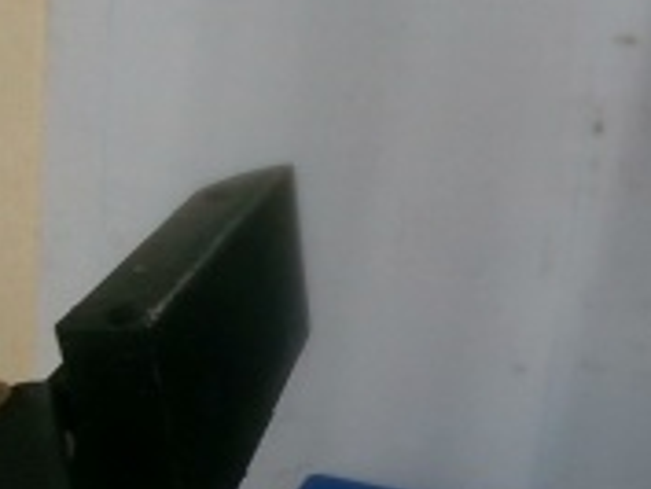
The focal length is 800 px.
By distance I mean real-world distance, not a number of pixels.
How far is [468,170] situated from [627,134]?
5.8 centimetres

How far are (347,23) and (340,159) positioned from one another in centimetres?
4.9

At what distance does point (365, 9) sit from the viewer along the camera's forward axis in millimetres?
285

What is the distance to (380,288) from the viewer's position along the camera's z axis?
1.002ft

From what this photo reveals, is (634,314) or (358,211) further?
(358,211)

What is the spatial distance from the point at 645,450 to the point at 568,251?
0.266 feet

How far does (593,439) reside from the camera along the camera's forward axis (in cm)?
29.1

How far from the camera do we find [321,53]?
0.294 meters

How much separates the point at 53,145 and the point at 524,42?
0.186 m

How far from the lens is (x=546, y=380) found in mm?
292

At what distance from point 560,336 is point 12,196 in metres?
0.236

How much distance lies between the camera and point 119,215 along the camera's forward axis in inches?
13.13

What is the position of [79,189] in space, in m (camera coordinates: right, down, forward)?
(-0.092, -0.022, 0.337)

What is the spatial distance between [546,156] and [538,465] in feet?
0.388

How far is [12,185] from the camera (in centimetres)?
37.0

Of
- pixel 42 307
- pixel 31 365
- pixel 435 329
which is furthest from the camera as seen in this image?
pixel 31 365

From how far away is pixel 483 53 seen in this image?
275 millimetres

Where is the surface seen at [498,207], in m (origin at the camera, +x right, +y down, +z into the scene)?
(0.063, -0.013, 0.284)

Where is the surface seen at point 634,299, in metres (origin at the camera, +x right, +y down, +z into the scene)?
(0.111, 0.021, 0.275)

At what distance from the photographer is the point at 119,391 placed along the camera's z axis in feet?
0.249

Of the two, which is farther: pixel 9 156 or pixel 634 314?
pixel 9 156

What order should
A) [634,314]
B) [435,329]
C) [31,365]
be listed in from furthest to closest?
[31,365], [435,329], [634,314]

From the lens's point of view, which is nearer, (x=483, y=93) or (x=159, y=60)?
(x=483, y=93)
